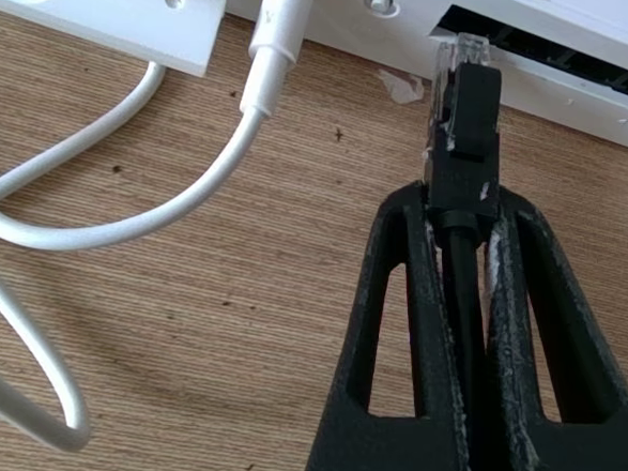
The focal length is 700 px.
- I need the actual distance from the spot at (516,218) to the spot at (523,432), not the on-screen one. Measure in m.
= 0.040
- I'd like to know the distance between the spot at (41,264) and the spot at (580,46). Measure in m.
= 0.101
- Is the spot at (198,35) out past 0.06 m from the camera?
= Yes
